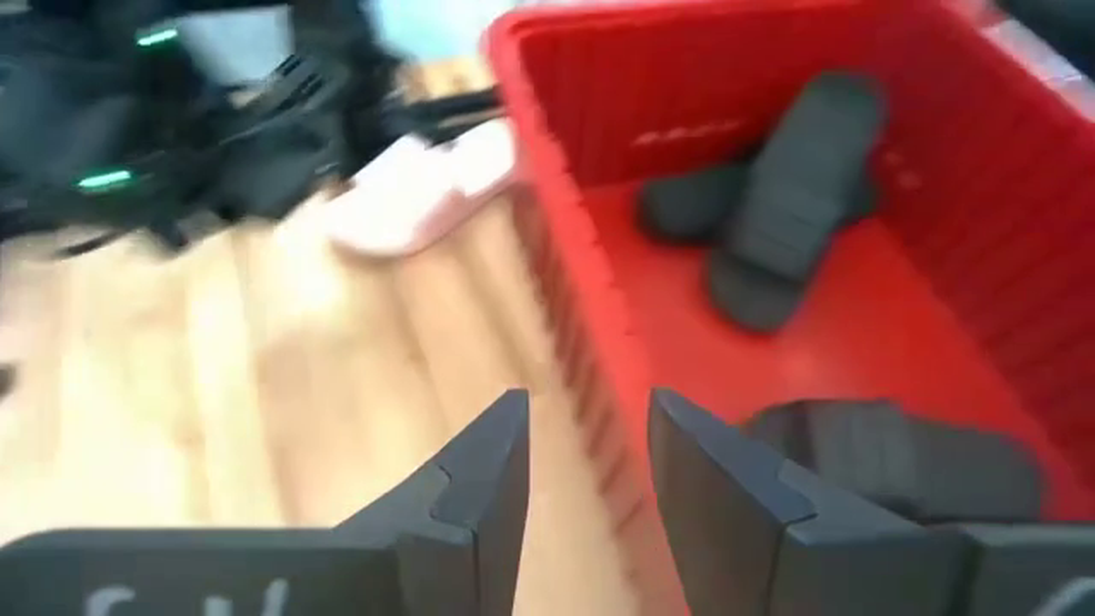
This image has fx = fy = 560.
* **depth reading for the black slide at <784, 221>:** 0.49 metres
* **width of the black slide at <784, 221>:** 0.09 metres
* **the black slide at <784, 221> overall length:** 0.25 metres
